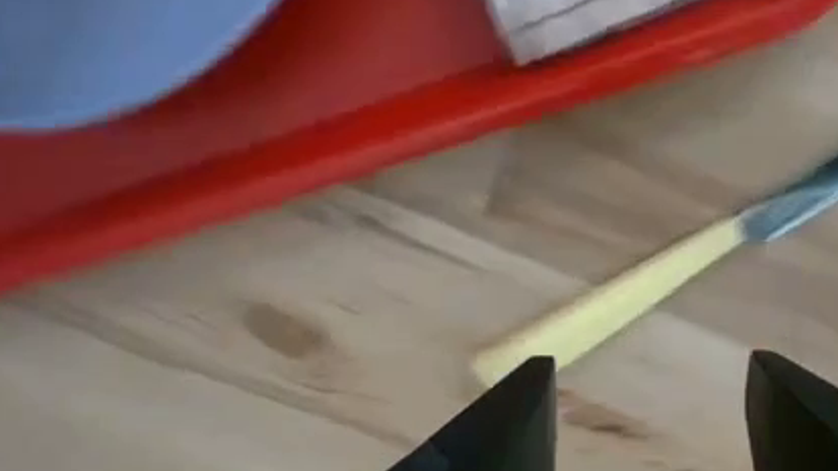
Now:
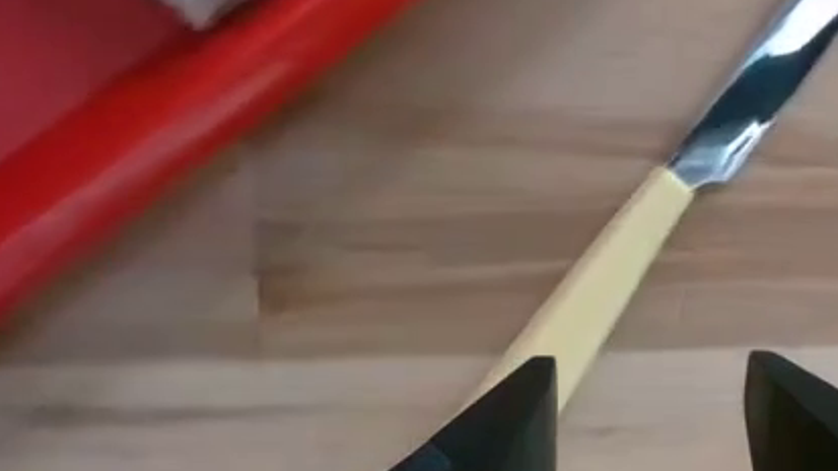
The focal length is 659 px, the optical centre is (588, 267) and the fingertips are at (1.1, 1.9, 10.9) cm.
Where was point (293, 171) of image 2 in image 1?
[531, 146]
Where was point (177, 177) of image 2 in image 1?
[478, 135]
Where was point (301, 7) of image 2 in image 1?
[572, 72]
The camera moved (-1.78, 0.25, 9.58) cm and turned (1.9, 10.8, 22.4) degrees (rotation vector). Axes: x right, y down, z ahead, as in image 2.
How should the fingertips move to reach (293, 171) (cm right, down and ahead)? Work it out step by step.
Match in image 1: (531, 146)
Lens distortion: small
Corrected for the turn = (531, 146) rotated by (-1.9, -10.8, -22.4) degrees = (366, 220)
Shift in x = 366 - 293 = 73 px
Pixels from centre = 366 - 588 = -222 px
Depth = (focal length * move right - pixels from centre * move ahead) / shift = (659 * (-1.78) - (-222) * 9.58) / 73 = (-1173.02 - (-2126.76)) / 73 = 953.74 / 73 = 13.1 cm
Right of the camera = (x - centre x) * depth / focal length = (293 - 588) * 13.1 / 659 = -5.9 cm
Down from the camera = (y - centre y) * depth / focal length = (171 - 267) * 13.1 / 659 = -1.9 cm
Offset = (right, down, depth) - fingertips = (-5.9, -1.9, 13.1) - (1.1, 1.9, 10.9) = (-7.0, -3.8, 2.2) cm
Between the fingers? no
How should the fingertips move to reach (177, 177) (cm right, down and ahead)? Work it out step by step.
Match in image 1: (478, 135)
Lens distortion: small
Corrected for the turn = (478, 135) rotated by (-1.9, -10.8, -22.4) degrees = (308, 230)
Shift in x = 308 - 177 = 131 px
Pixels from centre = 308 - 588 = -280 px
Depth = (focal length * move right - pixels from centre * move ahead) / shift = (659 * (-1.78) - (-280) * 9.58) / 131 = (-1173.02 - (-2682.4)) / 131 = 1509.38 / 131 = 11.5 cm
Right of the camera = (x - centre x) * depth / focal length = (177 - 588) * 11.5 / 659 = -7.2 cm
Down from the camera = (y - centre y) * depth / focal length = (177 - 267) * 11.5 / 659 = -1.6 cm
Offset = (right, down, depth) - fingertips = (-7.2, -1.6, 11.5) - (1.1, 1.9, 10.9) = (-8.3, -3.5, 0.6) cm
Between the fingers? no
